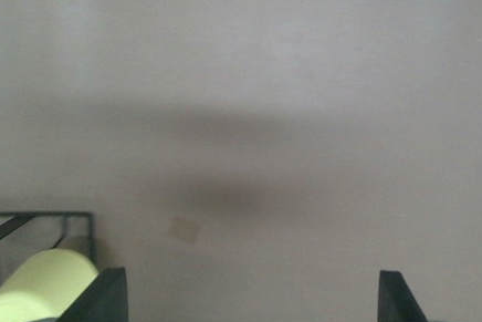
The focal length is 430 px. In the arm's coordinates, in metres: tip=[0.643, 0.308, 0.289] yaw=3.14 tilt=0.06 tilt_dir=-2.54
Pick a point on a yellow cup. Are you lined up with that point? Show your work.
Yellow cup: at (51, 280)
Spot straight below the gripper: (260, 158)
Offset right in the picture ≈ -0.170 m
Offset up in the picture ≈ -0.078 m
Picture right, in the arm's axes = (cos(yaw), sin(yaw)) = (cos(3.14), sin(3.14)) = (-1.000, 0.002)
Picture up, in the arm's axes = (-sin(yaw), cos(yaw)) = (-0.002, -1.000)
Move = offset right × picture right + offset up × picture up = -0.170 × (-1.000, 0.002) + (-0.078) × (-0.002, -1.000) = (0.170, 0.078) m
New position = tip + move = (0.643, 0.308) + (0.170, 0.078) = (0.813, 0.386) m
Length of the move = √(0.170² + 0.078²) = 0.187 m
Lined up (within 0.02 m)? 0.187 ≥ 0.02, so no
